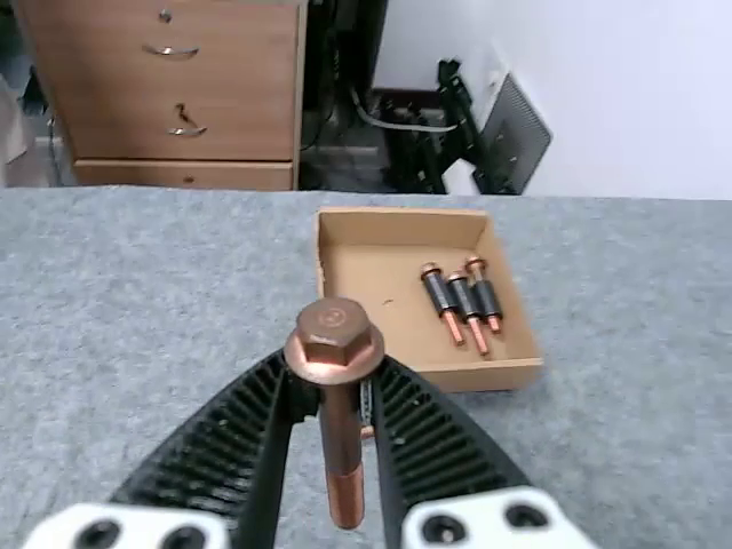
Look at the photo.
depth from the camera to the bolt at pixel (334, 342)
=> Approximately 11.4cm.
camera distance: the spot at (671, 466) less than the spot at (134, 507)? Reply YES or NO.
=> NO
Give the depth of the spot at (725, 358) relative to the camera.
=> 42.2cm from the camera.
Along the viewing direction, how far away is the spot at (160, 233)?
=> The spot at (160, 233) sits about 50.9cm away.
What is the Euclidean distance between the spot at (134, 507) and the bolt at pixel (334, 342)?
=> About 5.0cm apart.
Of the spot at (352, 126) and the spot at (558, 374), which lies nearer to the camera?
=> the spot at (558, 374)
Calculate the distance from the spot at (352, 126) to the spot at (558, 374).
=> Best guess: 146.9cm.
